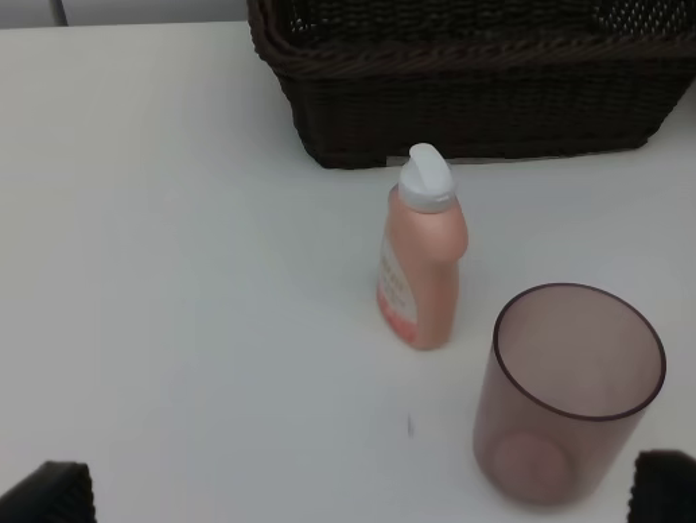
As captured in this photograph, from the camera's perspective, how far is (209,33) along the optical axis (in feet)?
2.176

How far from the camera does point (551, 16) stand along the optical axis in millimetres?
682

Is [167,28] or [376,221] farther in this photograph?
[167,28]

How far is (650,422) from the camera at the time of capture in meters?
0.437

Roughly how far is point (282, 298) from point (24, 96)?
0.273m

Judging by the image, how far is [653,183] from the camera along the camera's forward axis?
1.831 feet

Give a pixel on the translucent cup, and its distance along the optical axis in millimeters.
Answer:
[568, 392], 406 millimeters

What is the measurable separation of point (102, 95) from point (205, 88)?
75 mm

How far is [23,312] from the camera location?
0.475m

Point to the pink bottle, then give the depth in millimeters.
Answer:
(423, 266), 416 millimeters

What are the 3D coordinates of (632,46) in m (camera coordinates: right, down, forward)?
(0.163, -0.123, 0.480)

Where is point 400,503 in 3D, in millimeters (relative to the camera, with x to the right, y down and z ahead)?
(26, 119, 403)

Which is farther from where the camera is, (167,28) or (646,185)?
(167,28)

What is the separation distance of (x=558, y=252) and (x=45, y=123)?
36.6 centimetres

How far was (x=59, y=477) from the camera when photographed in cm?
10.1

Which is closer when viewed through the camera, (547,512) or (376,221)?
(547,512)

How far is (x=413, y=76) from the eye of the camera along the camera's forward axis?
485 mm

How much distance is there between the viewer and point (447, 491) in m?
0.408

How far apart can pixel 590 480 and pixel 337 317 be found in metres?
0.168
